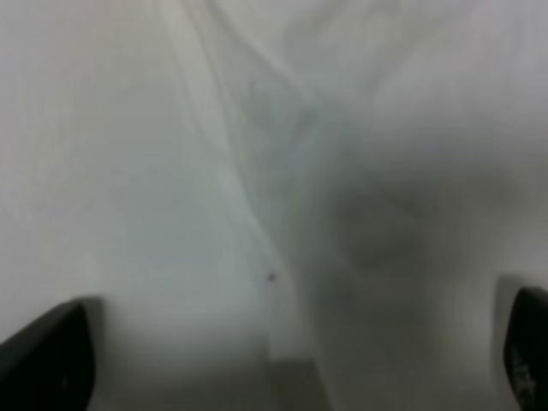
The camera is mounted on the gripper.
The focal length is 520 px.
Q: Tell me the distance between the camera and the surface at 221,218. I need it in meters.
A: 0.121 metres
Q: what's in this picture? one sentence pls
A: A blurry close-up of pale, whitish material with folds or creases, with dark gripper fingertips at the lower left and right edges.
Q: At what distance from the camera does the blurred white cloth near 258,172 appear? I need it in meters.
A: 0.118 metres
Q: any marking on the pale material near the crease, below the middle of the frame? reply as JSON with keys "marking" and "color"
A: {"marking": "small spot", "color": "dark"}
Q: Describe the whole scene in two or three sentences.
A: The view is mostly filled by a pale, out-of-focus surface that looks like creased cloth or thin sheeting, with a soft grey shadow on the right side. Two black gripper fingers poke in at the lower left and lower right. A small greyish-brown patch shows at the bottom edge between them.
